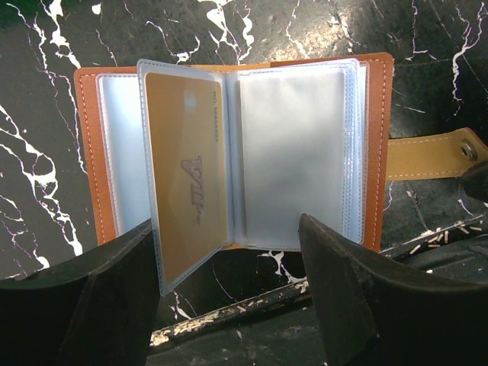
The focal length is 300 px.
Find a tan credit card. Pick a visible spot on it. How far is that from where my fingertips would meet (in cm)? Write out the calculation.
Where the fingertips would meet: pixel (234, 222), depth ≈ 14.9 cm
Tan credit card: pixel (184, 104), depth ≈ 12.2 cm
Ahead = object depth - fingertip depth = 12.2 - 14.9 = -2.7 cm
Right of the fingertips ≈ -2.0 cm
Down from the fingertips ≈ -5.1 cm
Straight-line distance = √(ahead² + right² + down²) = √((-2.7)² + (-2.0)² + (-5.1)²) = 6.1 cm
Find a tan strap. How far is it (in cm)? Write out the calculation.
Position in the image: (432, 156)
Edges: (432, 135), (439, 177)
Size in pixels = √((439 - 432)² + (177 - 135)²) = 43 px
Real size ≈ 2.1 cm
Depth = focal length · real size / size in pixels = 300 · 2.1 / 43 = 14.7 cm
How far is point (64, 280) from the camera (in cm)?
6.4
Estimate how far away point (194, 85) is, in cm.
12.7
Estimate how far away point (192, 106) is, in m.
0.127
